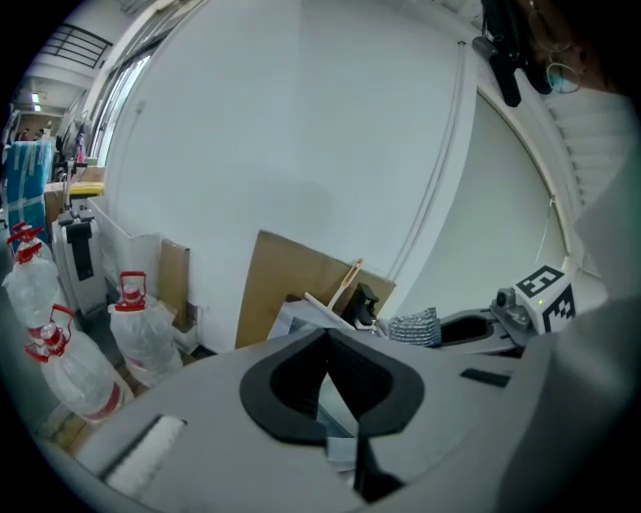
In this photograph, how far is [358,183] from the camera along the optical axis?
54.6 centimetres

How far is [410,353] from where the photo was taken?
0.207 ft

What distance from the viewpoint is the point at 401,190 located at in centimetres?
54.7

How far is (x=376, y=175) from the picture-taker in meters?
0.536

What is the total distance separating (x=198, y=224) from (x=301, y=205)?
50.9 centimetres

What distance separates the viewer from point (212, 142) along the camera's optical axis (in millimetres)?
501

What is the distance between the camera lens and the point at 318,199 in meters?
0.563

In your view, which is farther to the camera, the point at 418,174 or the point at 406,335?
the point at 418,174

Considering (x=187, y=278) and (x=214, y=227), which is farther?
(x=187, y=278)

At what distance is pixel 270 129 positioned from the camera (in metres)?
0.495

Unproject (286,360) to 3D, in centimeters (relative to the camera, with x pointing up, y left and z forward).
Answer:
(-5.1, 1.7, 6.4)

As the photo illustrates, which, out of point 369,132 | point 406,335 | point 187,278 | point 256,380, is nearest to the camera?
point 256,380

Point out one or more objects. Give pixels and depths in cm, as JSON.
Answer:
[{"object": "cardboard sheet", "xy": [299, 277], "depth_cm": 61.6}]

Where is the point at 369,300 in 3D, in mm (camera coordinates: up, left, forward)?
(-173, -178, 548)

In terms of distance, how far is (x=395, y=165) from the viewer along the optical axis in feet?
1.714

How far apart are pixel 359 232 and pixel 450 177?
488 mm

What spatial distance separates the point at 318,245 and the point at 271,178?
33.0 centimetres

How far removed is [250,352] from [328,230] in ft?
1.794
